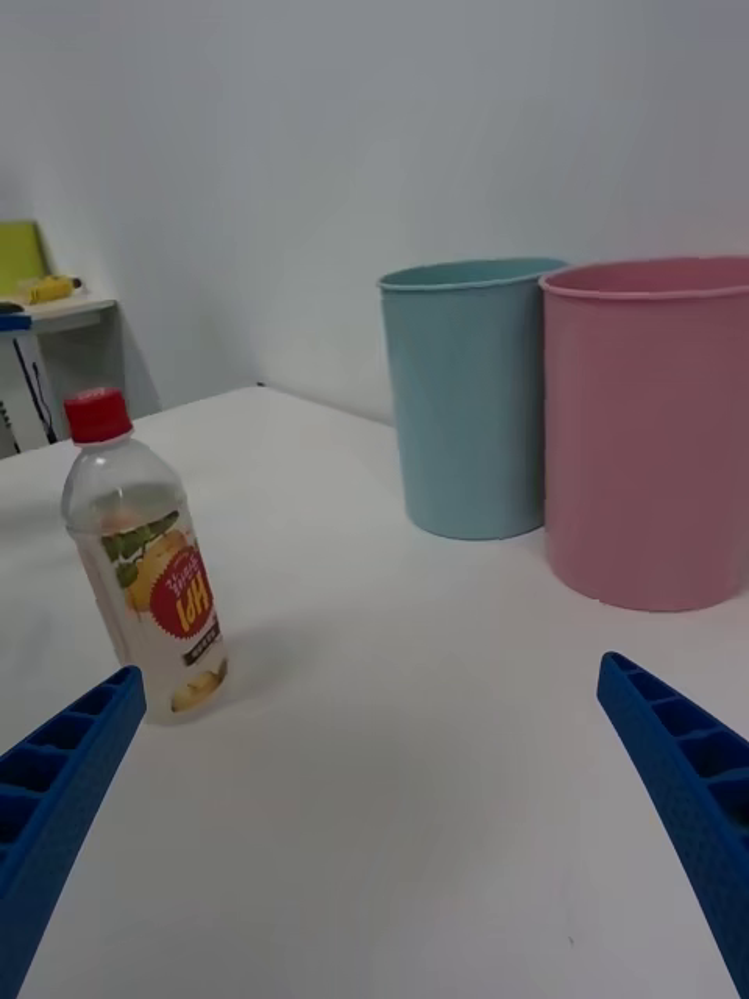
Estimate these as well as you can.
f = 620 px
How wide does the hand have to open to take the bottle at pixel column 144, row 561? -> about 6.3 cm
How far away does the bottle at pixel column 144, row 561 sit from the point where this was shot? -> about 33.6 cm
